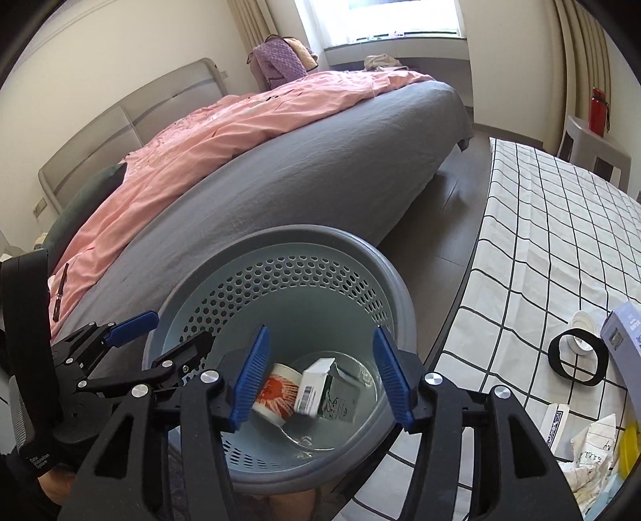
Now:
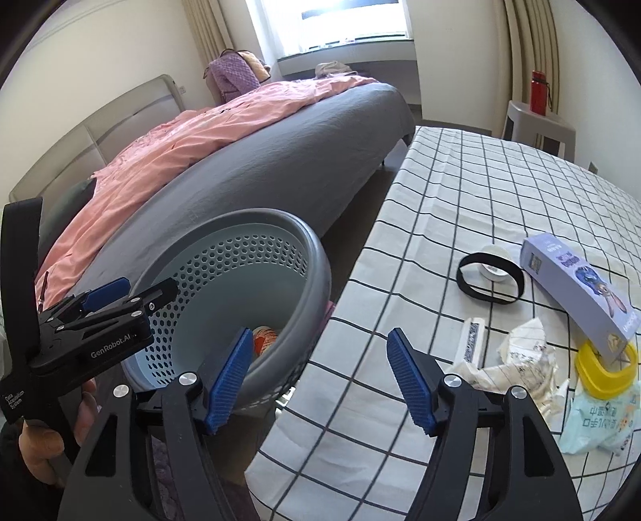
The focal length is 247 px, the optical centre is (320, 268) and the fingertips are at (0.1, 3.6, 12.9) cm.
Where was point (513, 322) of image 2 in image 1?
[587, 403]
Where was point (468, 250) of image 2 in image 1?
[559, 314]
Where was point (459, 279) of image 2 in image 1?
[551, 353]
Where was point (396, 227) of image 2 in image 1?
[494, 280]
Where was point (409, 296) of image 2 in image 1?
[505, 375]
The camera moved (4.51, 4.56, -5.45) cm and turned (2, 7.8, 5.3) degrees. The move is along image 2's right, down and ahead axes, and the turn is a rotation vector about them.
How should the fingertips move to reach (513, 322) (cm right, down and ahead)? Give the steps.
Match in image 1: (587, 403)
Lens distortion: too large to triangulate
Depth ≈ 15.9 cm
Right of the camera ≈ 16.5 cm
Down from the camera ≈ 4.6 cm
From the fingertips = (right, down, depth) - fingertips = (16.5, 4.6, 15.9) - (0.1, 3.6, 12.9) = (16.4, 1.0, 3.0) cm
Would closing now pinch that exact spot? no
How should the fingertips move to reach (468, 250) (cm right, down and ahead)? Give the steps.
Match in image 1: (559, 314)
Lens distortion: too large to triangulate
Depth ≈ 21.7 cm
Right of the camera ≈ 15.0 cm
Down from the camera ≈ -1.8 cm
From the fingertips = (right, down, depth) - fingertips = (15.0, -1.8, 21.7) - (0.1, 3.6, 12.9) = (14.9, -5.4, 8.8) cm
Would closing now pinch that exact spot? no
